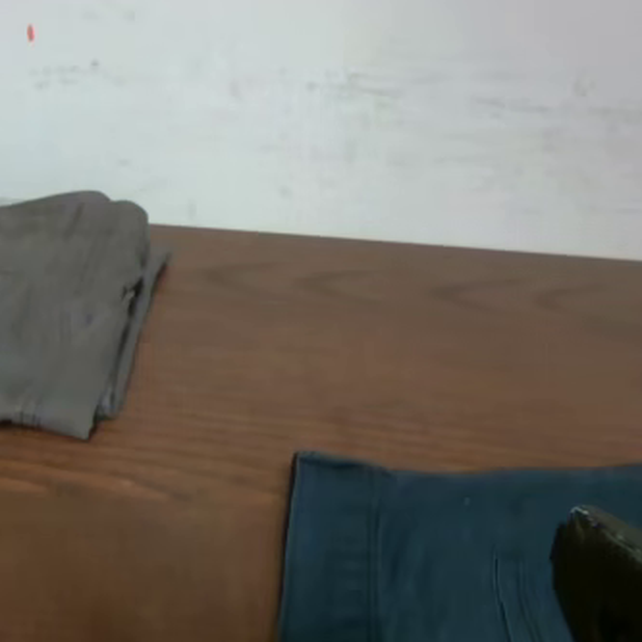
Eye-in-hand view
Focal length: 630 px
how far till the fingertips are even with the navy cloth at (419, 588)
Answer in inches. About 5.1 inches
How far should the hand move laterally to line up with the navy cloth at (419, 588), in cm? Right 7.1 centimeters
